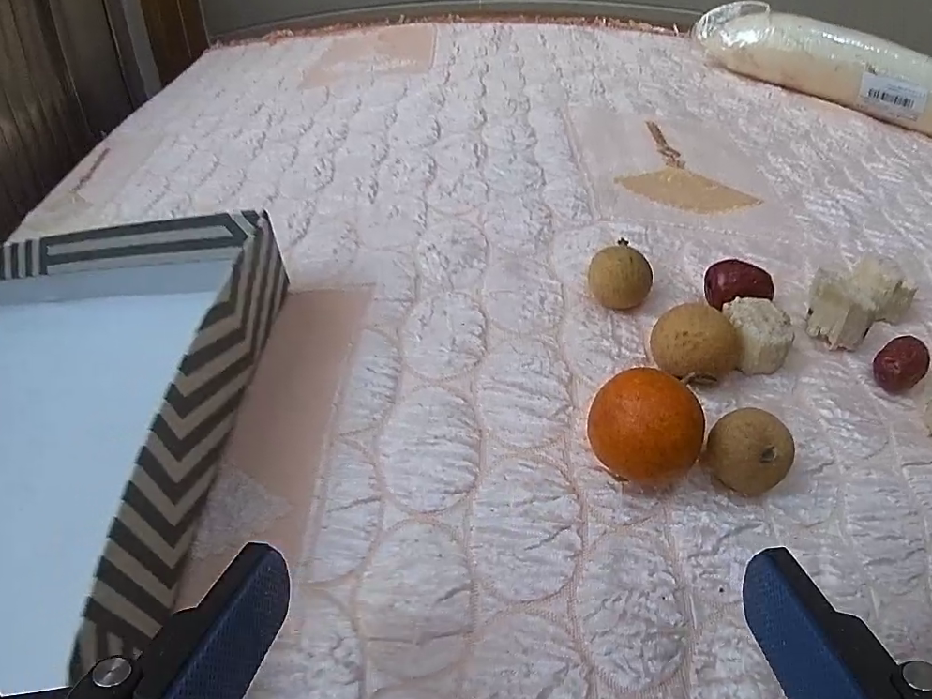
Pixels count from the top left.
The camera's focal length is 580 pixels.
[request] So if the orange at (645, 425) were to go to where the chevron-striped box at (62, 341) is, what's that move in the camera's left/right, up/down and forward/back?
A: left 231 mm, up 33 mm and forward 53 mm B: right 231 mm, up 33 mm and forward 53 mm C: left 231 mm, down 33 mm and forward 53 mm D: right 231 mm, down 33 mm and forward 53 mm
[reply] A: left 231 mm, up 33 mm and forward 53 mm
[request] Is a finger opening of 42 mm too small for the orange at (645, 425)?
A: Yes B: No
[reply] B: No
